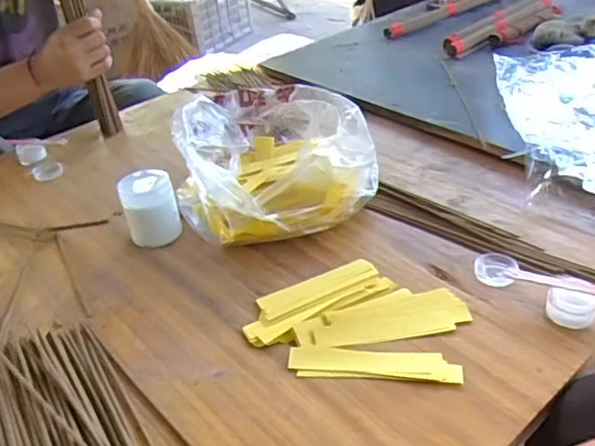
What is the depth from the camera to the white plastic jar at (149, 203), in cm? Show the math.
Opposite edges: (139, 170), (162, 246)
Actual size across the view ≈ 8.6 cm
Apparent size = √((162 − 139)² + (246 − 170)²) = 79 px
Focal length ≈ 560 px
Distance = focal length × actual size ÷ apparent size = 560 × 8.6 ÷ 79 = 61.0 cm
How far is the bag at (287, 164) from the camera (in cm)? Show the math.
Opposite edges: (175, 145), (375, 147)
Actual size across the view ≈ 22.9 cm
Apparent size = √((375 − 175)² + (147 − 145)²) = 200 px
Distance = focal length × actual size ÷ apparent size = 560 × 22.9 ÷ 200 = 64.1 cm
